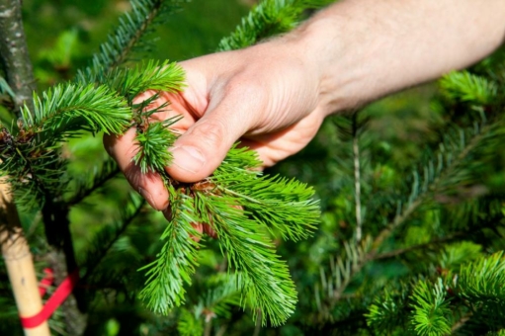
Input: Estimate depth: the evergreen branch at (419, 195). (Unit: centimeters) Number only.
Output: 68.9
